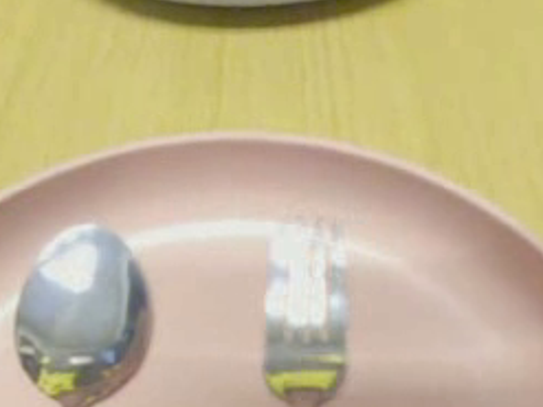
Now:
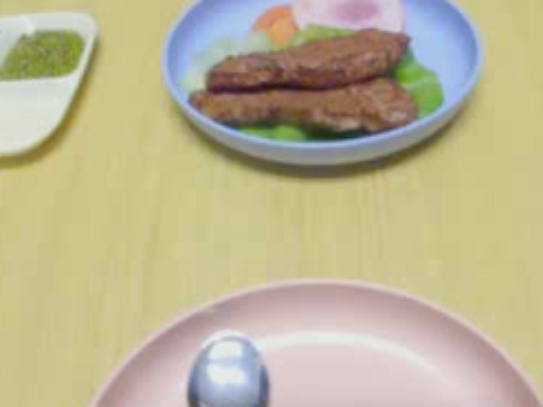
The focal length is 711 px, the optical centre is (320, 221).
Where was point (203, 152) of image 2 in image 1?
[90, 1]
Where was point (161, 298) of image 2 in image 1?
[8, 168]
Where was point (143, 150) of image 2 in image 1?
[14, 3]
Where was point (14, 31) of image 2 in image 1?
out of view
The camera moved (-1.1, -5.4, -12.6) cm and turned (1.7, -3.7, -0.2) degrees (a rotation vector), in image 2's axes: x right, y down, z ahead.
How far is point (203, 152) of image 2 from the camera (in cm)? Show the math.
Match in image 1: (90, 1)
Lens distortion: too large to triangulate
Estimated depth ≈ 42.1 cm
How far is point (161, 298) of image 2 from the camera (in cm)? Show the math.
Match in image 1: (8, 168)
Lens distortion: too large to triangulate
Estimated depth ≈ 35.0 cm
